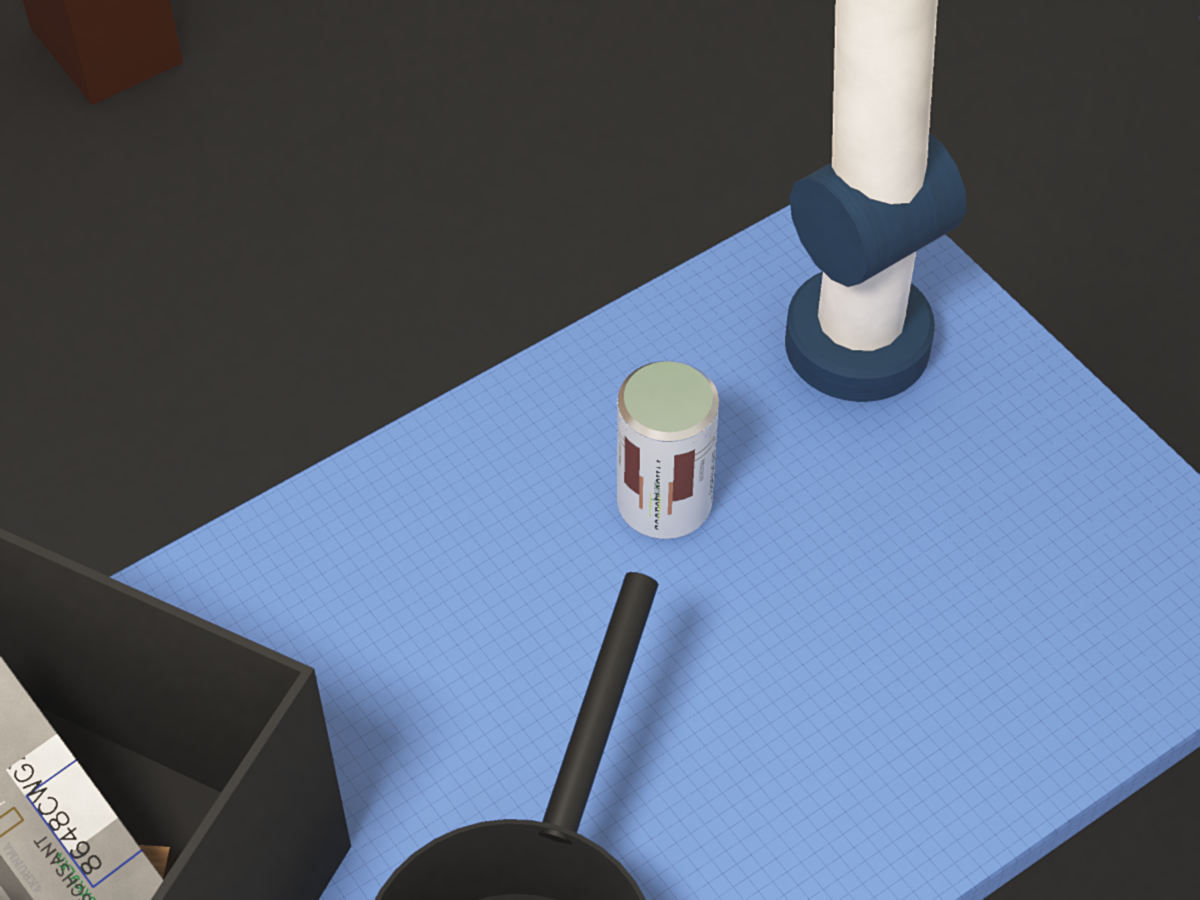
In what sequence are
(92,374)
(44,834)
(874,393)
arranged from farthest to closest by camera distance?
(92,374), (874,393), (44,834)

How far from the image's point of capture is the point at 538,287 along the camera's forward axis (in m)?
2.856

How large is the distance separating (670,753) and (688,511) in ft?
0.558

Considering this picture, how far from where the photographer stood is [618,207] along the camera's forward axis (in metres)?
2.935

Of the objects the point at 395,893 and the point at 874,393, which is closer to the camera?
the point at 395,893

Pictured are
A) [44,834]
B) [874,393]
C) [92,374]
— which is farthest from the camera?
[92,374]

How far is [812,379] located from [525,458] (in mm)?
214

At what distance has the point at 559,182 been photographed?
2961 mm

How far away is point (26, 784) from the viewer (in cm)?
128.6

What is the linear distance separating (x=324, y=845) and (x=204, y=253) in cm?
164.3

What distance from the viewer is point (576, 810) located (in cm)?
132.1

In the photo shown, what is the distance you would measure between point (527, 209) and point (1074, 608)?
1539 millimetres

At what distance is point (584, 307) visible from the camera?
2.836m

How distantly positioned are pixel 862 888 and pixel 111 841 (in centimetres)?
45.7

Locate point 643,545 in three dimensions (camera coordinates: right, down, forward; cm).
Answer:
(3.0, 6.5, 154.3)

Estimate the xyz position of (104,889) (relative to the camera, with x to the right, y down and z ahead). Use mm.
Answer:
(-283, 251, 1287)

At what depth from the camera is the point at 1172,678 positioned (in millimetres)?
1480

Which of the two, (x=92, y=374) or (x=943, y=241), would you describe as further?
(x=92, y=374)

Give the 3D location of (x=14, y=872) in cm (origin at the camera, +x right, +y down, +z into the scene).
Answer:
(-33.0, 23.8, 126.6)

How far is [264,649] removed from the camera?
1.240m

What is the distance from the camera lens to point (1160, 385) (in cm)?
276.1

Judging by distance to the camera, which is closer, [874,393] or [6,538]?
[6,538]

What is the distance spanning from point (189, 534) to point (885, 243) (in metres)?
0.514
